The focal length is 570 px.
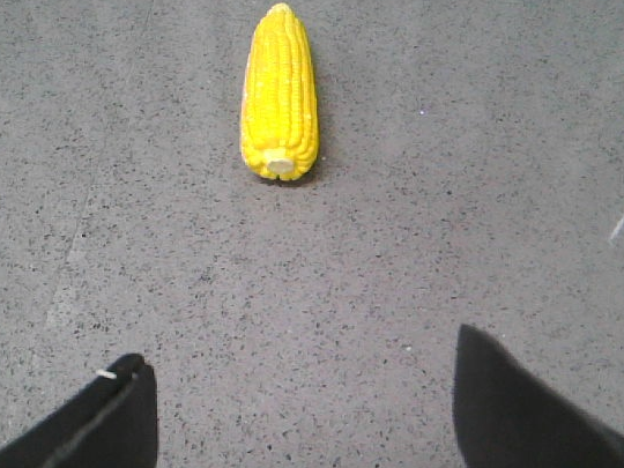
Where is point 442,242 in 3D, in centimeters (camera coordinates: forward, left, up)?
(35.4, -8.0, -0.5)

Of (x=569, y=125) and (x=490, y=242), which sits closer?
(x=490, y=242)

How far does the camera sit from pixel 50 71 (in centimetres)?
44.5

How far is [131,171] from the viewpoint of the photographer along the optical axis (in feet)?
1.252

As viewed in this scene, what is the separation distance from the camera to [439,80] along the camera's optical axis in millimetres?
453

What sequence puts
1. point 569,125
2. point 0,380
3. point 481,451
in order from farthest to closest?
point 569,125 → point 0,380 → point 481,451

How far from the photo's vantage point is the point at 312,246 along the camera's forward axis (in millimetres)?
349

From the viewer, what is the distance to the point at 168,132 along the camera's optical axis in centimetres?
40.7

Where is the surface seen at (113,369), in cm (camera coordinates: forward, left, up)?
(10.3, 3.6, -2.5)

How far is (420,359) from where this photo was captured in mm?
304

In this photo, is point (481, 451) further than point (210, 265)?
No

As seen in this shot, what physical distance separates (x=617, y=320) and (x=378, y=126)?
0.654 ft

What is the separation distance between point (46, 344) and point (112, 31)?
0.292 m

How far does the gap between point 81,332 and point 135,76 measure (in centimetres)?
22.4

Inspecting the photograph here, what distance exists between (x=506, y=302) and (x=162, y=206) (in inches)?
8.57

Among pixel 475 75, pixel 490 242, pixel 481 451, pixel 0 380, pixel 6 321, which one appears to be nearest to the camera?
pixel 481 451

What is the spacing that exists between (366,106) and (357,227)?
117 mm

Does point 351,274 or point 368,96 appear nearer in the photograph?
point 351,274

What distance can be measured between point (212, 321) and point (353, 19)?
12.46 inches

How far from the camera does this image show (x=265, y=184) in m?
0.379

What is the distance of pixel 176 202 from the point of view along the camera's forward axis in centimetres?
36.7

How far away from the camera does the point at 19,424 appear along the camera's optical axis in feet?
0.907

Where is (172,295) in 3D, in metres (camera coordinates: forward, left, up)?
(0.324, 0.080, -0.035)
